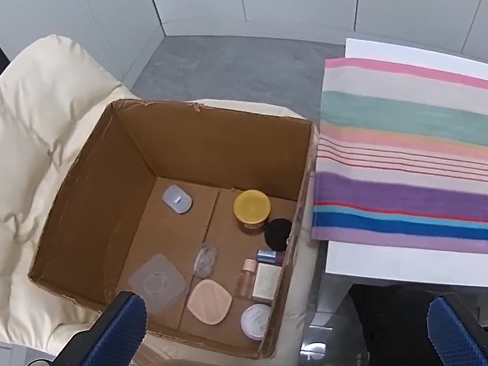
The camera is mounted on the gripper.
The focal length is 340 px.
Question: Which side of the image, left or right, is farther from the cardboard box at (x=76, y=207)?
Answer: right

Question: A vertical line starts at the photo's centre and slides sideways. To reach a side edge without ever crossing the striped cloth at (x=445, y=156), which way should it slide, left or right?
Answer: left

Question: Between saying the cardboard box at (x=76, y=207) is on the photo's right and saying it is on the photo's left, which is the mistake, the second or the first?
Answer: the first

